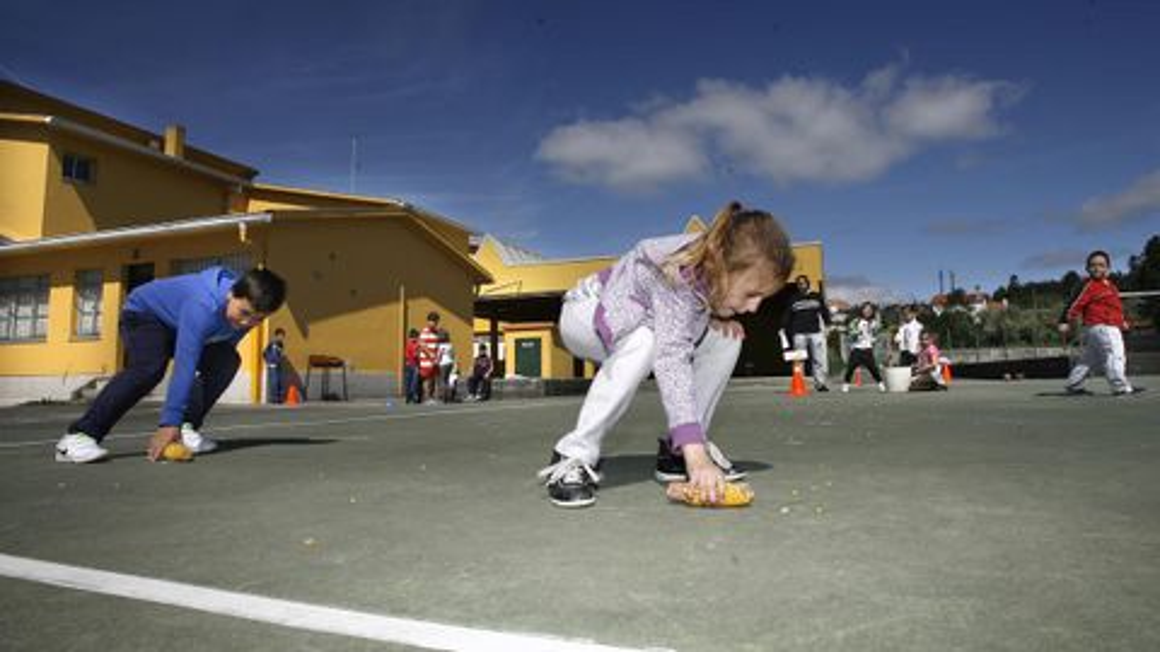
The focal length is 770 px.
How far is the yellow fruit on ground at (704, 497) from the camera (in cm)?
276.2
